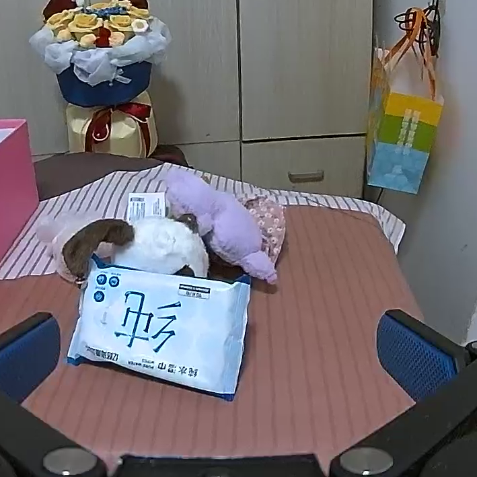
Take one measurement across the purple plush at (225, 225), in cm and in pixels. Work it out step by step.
True size: about 12.7 cm
Endpoints: (168, 169), (277, 276)
Size in pixels = sqrt((277 - 168)^2 + (276 - 169)^2) = 153 px
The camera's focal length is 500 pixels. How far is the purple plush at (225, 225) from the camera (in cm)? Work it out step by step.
Distance from the camera = focal length * true size / size in pixels = 500 * 12.7 / 153 = 41.5 cm
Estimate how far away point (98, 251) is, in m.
0.366
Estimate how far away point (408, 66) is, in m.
0.877
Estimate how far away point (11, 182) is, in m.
0.512
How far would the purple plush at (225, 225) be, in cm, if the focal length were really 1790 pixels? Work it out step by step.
Distance from the camera = focal length * true size / size in pixels = 1790 * 12.7 / 153 = 148.6 cm
